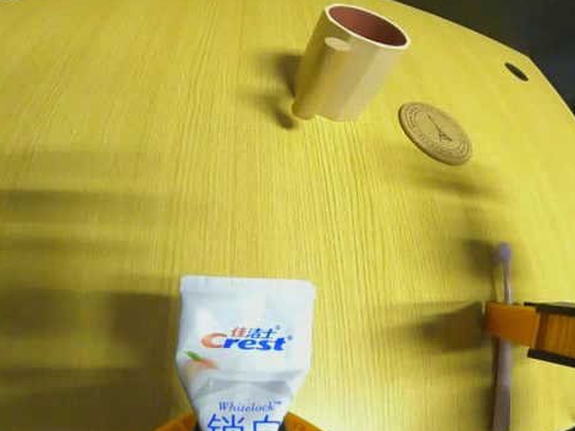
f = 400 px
Taking depth into account, what's the distance between the spot at pixel x=479, y=150 and the spot at pixel x=227, y=38? Roughly is fine.
I'd say 12 inches.

Please compute the straight-line distance between the spot at pixel x=82, y=75 and the spot at pixel x=371, y=5. Roughly is fine.
About 19 inches, straight-line.

Which of the two, the spot at pixel x=82, y=75 or the spot at pixel x=366, y=344, is further from the camera?
The spot at pixel x=82, y=75 is further away.

